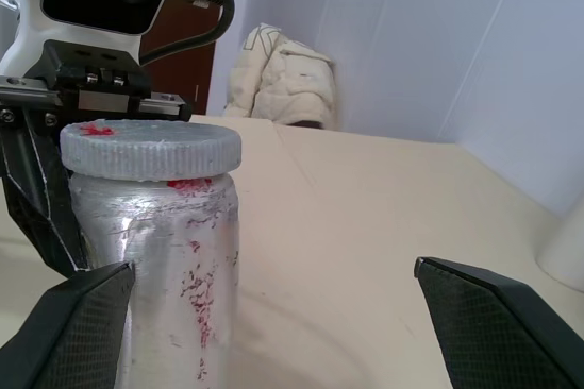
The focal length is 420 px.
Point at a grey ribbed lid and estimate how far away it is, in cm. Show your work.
Location: (131, 150)
Endpoints: (62, 150), (240, 150)
Apparent span = 240 - 62 = 178 px
Physical span ~ 5.0 cm
Distance from the camera = focal length * physical span / apparent span = 420 * 5.0 / 178 = 11.8 cm
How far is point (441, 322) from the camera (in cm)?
9.2
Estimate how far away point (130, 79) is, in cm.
16.2
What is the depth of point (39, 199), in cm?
12.6
